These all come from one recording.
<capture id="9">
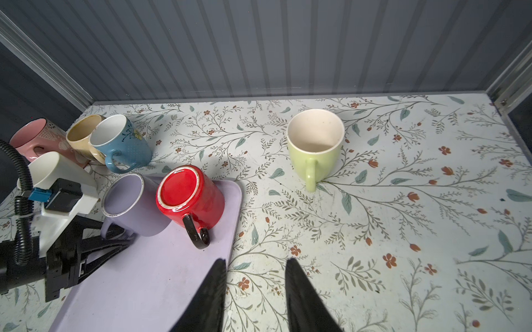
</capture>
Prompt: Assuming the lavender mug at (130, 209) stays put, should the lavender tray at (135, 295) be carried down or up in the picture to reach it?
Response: up

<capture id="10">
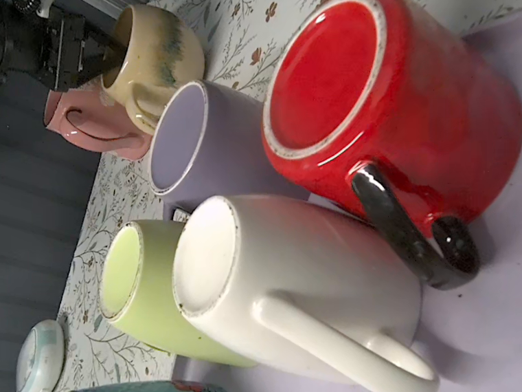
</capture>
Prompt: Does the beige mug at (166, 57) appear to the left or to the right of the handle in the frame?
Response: left

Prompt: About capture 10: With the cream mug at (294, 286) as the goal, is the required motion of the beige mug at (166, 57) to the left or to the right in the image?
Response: right

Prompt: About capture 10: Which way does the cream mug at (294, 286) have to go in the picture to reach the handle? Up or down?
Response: down

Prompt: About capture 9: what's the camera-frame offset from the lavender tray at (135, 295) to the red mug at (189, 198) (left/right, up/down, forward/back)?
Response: right: 0.096 meters; up: 0.151 meters; back: 0.026 meters

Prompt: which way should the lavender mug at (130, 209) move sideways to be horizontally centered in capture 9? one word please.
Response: right

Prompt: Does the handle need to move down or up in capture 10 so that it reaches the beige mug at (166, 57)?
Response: up

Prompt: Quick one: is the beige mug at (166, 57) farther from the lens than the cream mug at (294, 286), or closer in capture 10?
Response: farther

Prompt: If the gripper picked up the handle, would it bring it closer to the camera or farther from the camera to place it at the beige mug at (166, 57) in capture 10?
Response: farther

